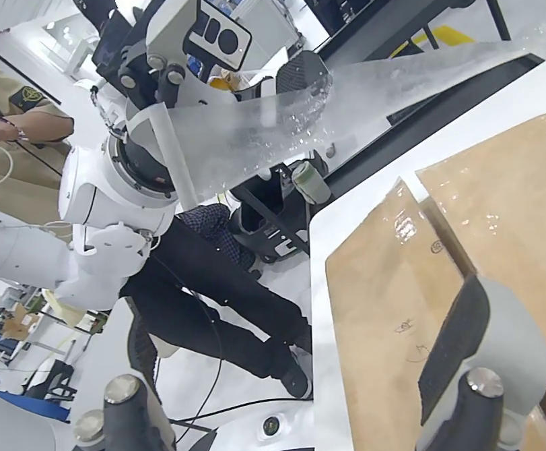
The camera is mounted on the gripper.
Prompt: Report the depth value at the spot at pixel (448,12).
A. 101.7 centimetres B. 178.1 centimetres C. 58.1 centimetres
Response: B.

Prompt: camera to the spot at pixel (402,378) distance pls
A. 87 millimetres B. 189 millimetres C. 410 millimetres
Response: B.

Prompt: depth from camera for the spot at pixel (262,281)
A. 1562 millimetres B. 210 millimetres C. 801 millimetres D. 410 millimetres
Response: A.

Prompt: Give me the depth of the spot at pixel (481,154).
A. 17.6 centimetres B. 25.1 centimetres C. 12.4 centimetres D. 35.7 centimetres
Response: B.

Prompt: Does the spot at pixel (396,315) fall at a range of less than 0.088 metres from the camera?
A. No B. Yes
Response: A.

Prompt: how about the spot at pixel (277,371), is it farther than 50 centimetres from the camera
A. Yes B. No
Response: A.

